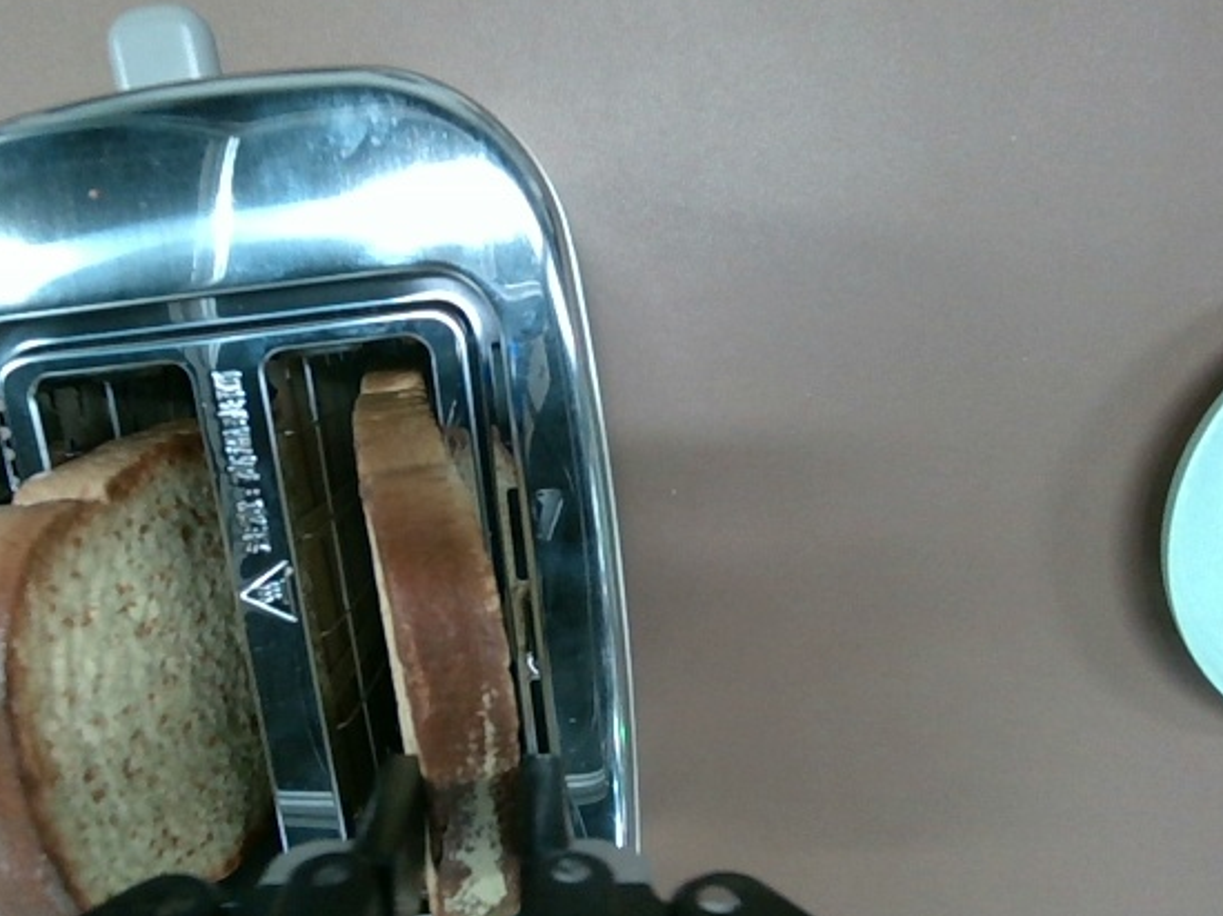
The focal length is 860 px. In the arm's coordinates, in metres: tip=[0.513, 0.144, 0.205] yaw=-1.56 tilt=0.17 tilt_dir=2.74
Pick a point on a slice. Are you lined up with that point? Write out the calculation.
Slice: pixel (439, 601)
Spot straight below the gripper: (471, 804)
Error right in the image: about -0.003 m
Error up in the image: about 0.046 m
Image right, in the arm's axes = (cos(yaw), sin(yaw)) = (cos(-1.56), sin(-1.56)) = (0.011, -1.000)
Image up, in the arm's axes = (-sin(yaw), cos(yaw)) = (1.000, 0.011)
Move = error right * image right + error up * image up = -0.003 * (0.011, -1.000) + 0.046 * (1.000, 0.011) = (0.046, 0.004) m
Target = tip + move = (0.513, 0.144) + (0.046, 0.004) = (0.559, 0.148) m
Distance to move = sqrt(0.046^2 + 0.004^2) = 0.046 m
Lined up (within 0.02 m)? 0.046 >= 0.02, so no
